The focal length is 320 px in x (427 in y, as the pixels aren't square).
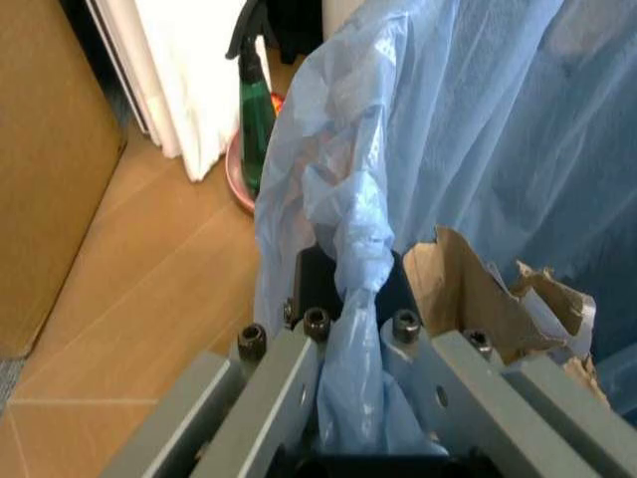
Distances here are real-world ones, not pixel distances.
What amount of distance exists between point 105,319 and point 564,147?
0.54m

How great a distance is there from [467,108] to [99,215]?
23.01 inches

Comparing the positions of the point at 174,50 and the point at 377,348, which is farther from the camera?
the point at 174,50

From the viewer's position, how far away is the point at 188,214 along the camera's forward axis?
54.2 cm

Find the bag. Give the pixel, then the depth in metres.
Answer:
[347, 300], 0.095 metres

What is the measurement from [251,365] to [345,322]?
0.03m

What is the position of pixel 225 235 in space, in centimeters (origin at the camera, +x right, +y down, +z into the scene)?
(-14.6, -0.7, 51.9)

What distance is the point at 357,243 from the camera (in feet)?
0.32

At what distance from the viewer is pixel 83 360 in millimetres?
430

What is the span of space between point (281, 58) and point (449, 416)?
29.85 inches

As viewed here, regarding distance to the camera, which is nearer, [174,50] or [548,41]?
[548,41]

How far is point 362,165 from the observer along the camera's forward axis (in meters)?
0.10

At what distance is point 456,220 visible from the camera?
0.22m

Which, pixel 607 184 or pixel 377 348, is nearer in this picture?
pixel 377 348

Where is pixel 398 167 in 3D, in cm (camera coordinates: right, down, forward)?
(4.8, -3.2, 18.5)

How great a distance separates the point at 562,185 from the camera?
0.20 meters

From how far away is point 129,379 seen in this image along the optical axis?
41.7 centimetres

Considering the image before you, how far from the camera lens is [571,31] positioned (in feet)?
0.53
